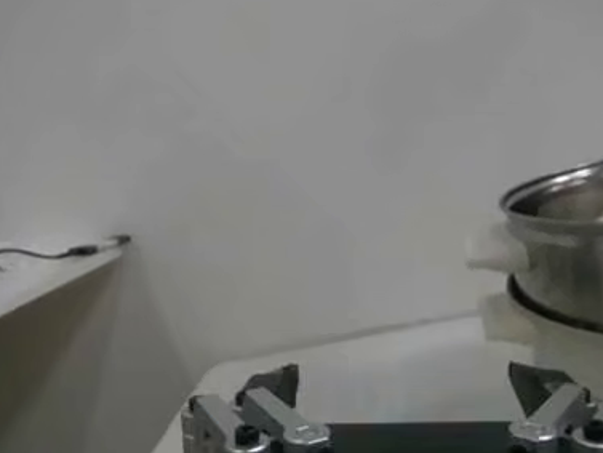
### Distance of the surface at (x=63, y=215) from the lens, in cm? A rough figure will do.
82cm

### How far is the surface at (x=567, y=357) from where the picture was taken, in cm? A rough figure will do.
33cm

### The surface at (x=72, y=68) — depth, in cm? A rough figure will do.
77cm

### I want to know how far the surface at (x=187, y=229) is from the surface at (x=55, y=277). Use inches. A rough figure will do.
7in

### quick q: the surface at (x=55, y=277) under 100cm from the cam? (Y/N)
Y

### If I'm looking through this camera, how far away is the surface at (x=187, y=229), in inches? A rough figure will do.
31in

